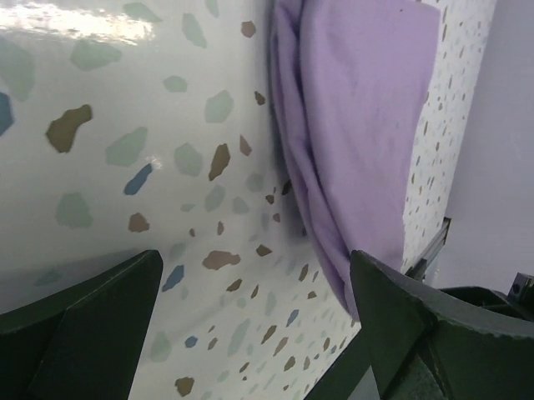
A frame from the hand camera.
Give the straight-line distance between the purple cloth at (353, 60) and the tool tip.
about 139 millimeters
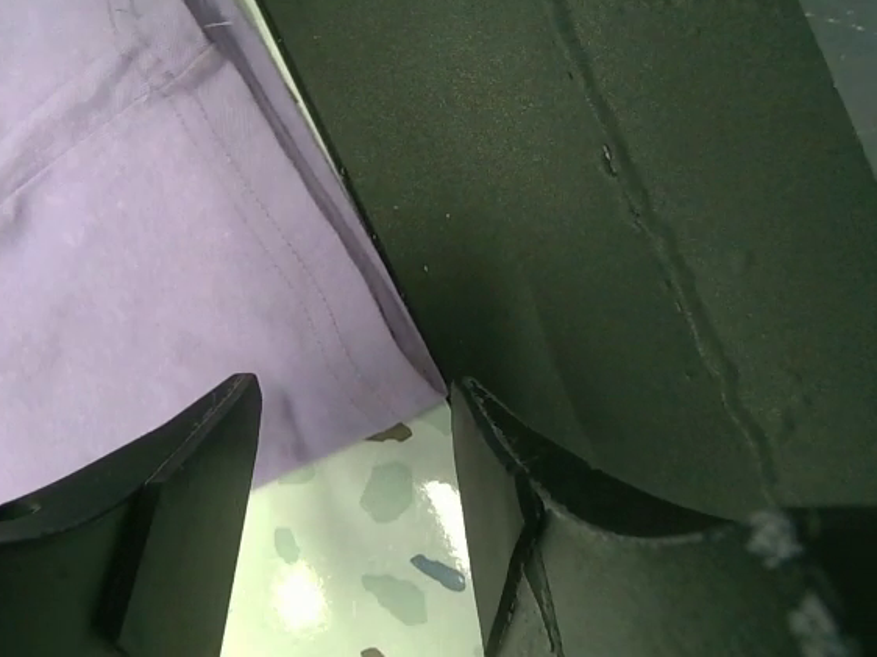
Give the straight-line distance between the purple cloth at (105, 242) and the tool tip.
about 85 millimeters
